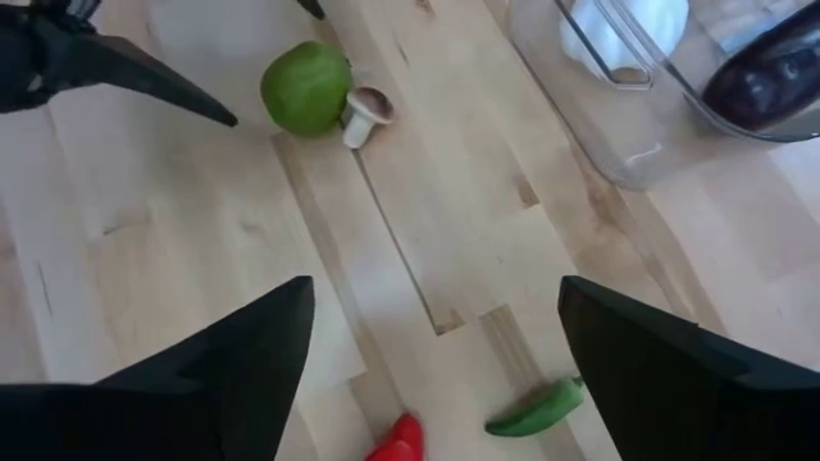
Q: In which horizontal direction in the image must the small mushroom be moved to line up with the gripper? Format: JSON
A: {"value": "right"}
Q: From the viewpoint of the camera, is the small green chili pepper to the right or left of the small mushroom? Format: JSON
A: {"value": "right"}
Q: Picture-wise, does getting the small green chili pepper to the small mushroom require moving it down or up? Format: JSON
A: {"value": "up"}
